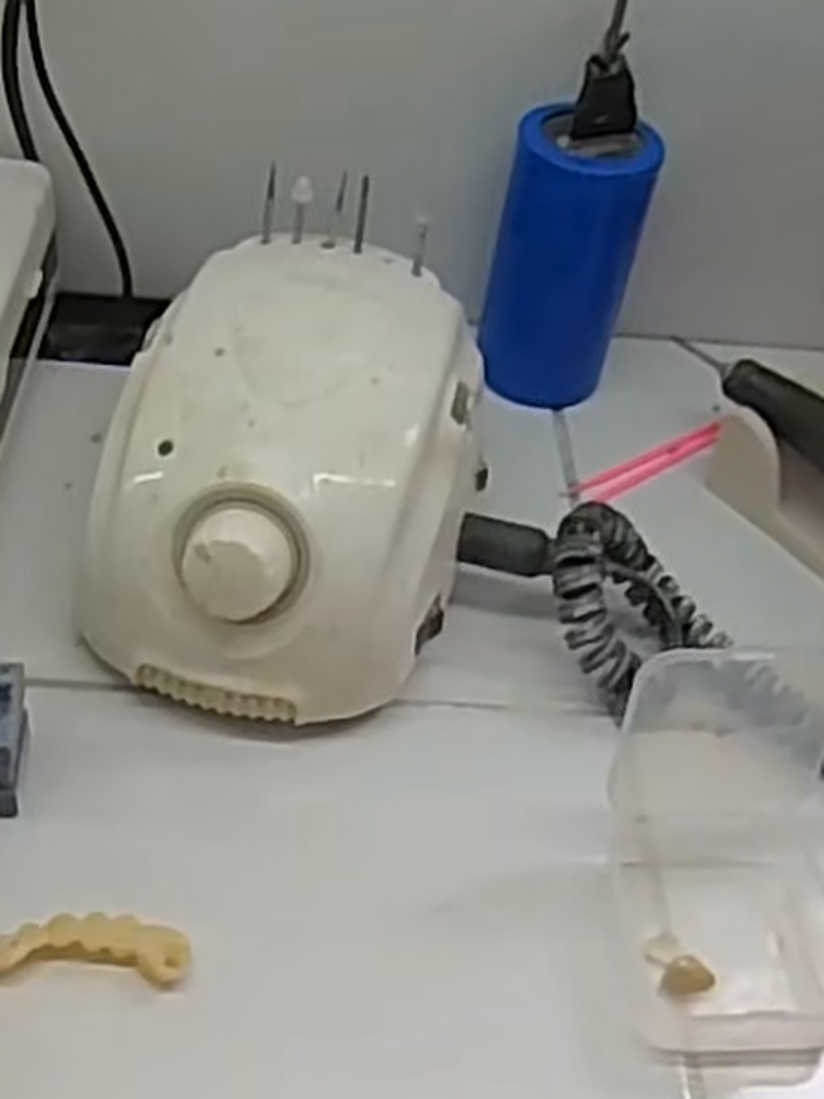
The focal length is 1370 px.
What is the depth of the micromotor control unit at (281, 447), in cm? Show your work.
Opposite edges: (281, 232), (281, 720)
True size ≈ 14.9 cm
Size in the image = 720 - 232 = 488 px
Distance from the camera = focal length · true size / size in the image = 1370 · 14.9 / 488 = 41.8 cm
